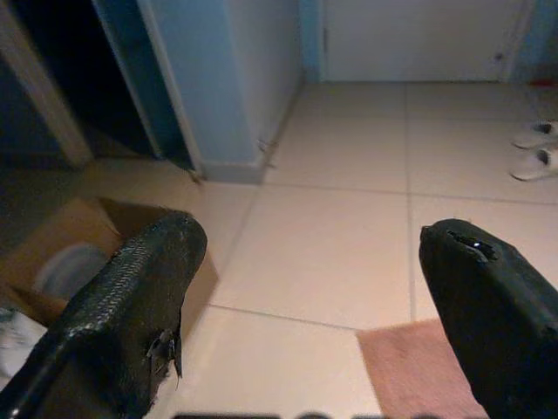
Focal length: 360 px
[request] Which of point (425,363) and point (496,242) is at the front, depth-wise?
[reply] Point (496,242).
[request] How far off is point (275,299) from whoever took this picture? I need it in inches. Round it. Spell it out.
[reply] Thirty-eight inches.
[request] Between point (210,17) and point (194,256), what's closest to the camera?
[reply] Point (194,256).
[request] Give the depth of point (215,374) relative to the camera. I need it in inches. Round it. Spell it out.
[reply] Thirty-three inches.
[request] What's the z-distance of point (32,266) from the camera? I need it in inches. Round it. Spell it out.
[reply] Thirty-four inches.
